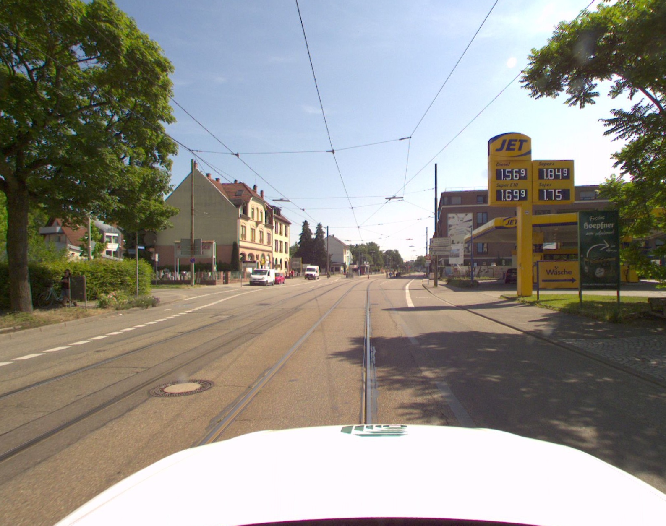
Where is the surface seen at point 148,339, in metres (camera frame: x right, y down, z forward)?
(-4.05, 1.68, 9.40)

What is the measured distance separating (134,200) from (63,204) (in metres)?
2.38

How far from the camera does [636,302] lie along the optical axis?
13.5 meters

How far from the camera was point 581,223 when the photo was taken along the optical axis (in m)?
12.9

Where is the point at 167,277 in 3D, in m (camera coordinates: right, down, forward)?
(-17.04, 1.55, 44.27)

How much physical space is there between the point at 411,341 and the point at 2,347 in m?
8.55

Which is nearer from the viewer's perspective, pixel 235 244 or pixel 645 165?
pixel 645 165

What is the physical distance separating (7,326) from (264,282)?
34677mm

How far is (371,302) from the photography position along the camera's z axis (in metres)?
19.4

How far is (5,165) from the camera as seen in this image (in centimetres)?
1087

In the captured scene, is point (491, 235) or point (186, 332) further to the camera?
point (491, 235)

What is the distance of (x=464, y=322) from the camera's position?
11531 mm

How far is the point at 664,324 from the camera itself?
367 inches

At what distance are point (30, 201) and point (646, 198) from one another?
68.7 feet

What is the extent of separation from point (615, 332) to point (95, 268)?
71.7 ft

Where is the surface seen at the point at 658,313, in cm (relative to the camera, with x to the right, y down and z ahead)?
(887, 135, 1029)

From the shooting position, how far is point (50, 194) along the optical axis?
15.7 metres

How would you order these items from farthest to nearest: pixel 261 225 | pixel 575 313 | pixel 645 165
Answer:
pixel 261 225 > pixel 645 165 > pixel 575 313

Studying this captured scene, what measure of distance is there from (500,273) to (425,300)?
39544mm

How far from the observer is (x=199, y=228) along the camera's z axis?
59.8 metres

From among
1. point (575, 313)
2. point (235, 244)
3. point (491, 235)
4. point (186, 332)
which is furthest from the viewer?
point (235, 244)

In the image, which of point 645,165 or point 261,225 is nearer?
point 645,165

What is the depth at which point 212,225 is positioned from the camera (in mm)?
59562
